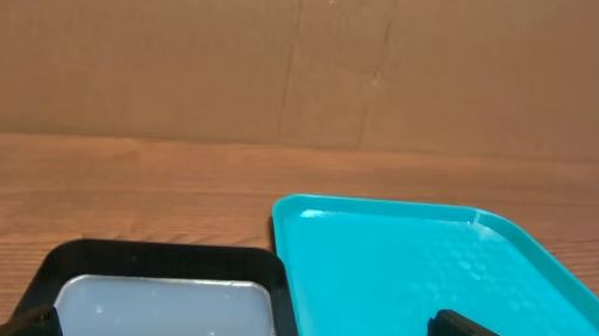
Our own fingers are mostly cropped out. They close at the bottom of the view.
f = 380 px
How far is the fingertip position from the light-blue plate located at column 390, row 261 in centimetres?
33.0 cm
